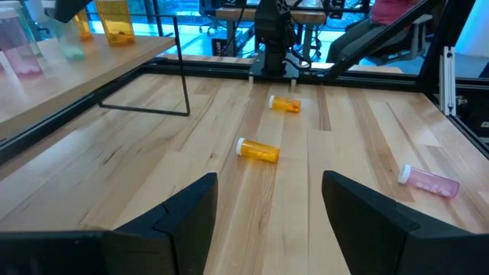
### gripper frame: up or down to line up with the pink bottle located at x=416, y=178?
down

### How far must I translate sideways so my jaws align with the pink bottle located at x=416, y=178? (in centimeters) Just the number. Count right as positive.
+21.3

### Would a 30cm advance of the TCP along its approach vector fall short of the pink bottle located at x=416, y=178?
no

